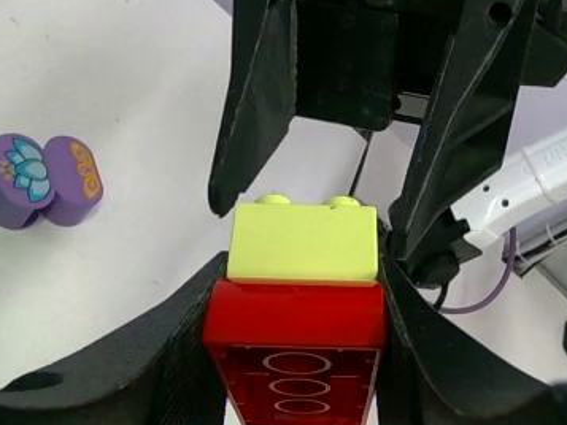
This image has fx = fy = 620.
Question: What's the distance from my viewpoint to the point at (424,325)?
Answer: approximately 9.9 centimeters

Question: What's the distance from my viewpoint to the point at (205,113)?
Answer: approximately 66.3 centimeters

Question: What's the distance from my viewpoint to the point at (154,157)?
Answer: approximately 58.4 centimeters

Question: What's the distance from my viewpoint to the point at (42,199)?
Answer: approximately 45.2 centimeters

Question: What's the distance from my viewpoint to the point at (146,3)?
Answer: approximately 69.6 centimeters

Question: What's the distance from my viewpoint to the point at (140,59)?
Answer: approximately 64.0 centimeters

